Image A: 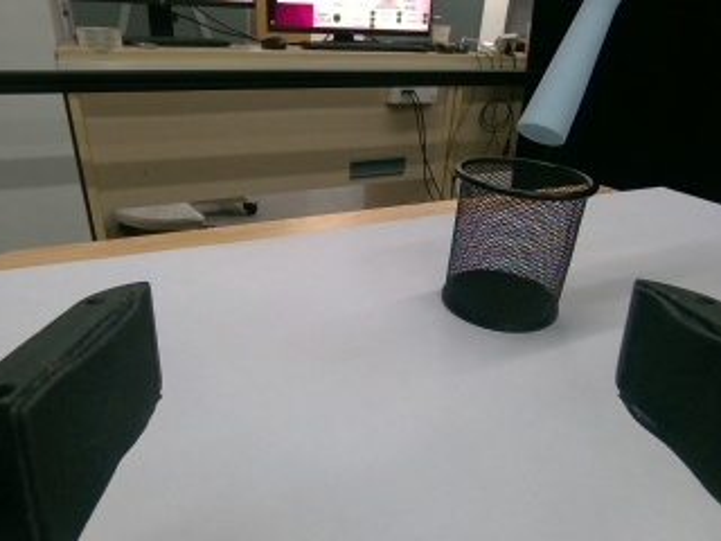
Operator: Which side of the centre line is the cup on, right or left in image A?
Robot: right
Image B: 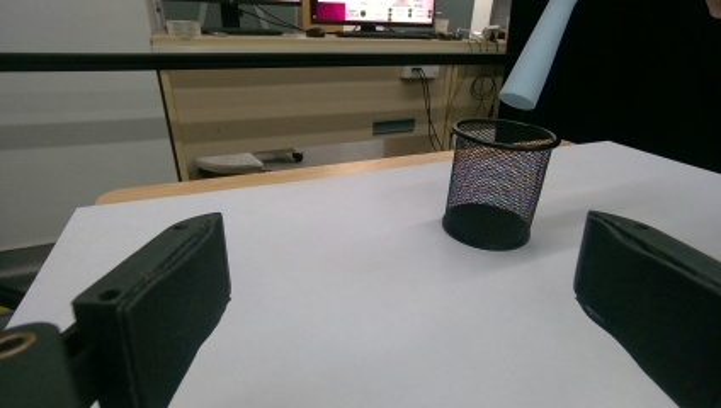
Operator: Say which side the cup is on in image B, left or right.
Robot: right
